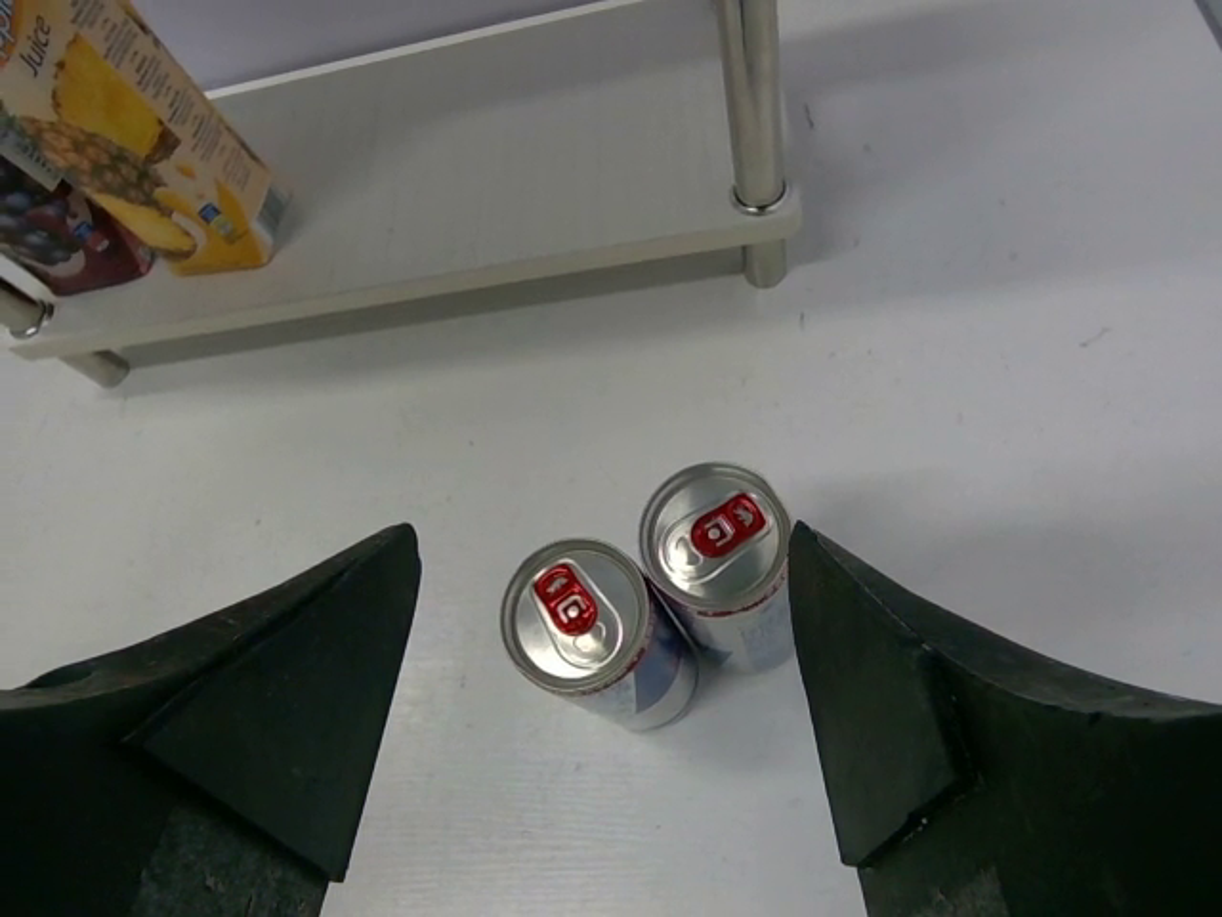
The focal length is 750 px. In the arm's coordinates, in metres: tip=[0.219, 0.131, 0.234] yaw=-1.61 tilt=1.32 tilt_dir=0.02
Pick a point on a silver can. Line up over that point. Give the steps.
Silver can: at (715, 524)
Spot straight below the gripper: (736, 696)
Error right in the image ≈ 0.011 m (measured in the arm's xy plane; from this camera angle, the point appears left of the landing spot)
Error up in the image ≈ 0.038 m
Image right, in the arm's axes = (cos(yaw), sin(yaw)) = (cos(-1.61), sin(-1.61)) = (-0.039, -0.999)
Image up, in the arm's axes = (-sin(yaw), cos(yaw)) = (0.999, -0.039)
Move = error right × image right + error up × image up = 0.011 × (-0.039, -0.999) + 0.038 × (0.999, -0.039) = (0.038, -0.012) m
Target = tip + move = (0.219, 0.131) + (0.038, -0.012) = (0.257, 0.119) m
Distance to move = √(0.038² + (-0.012)²) = 0.040 m
Lined up already (within 0.02 m)? 0.040 ≥ 0.02, so no
